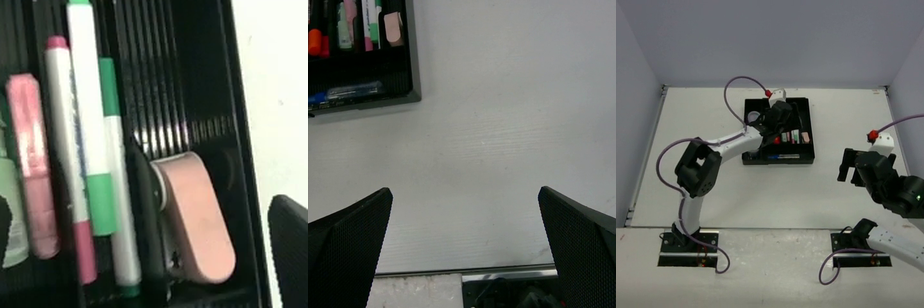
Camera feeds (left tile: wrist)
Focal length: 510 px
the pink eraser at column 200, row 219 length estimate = 2.6 inches
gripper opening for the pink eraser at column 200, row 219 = 1.0 inches
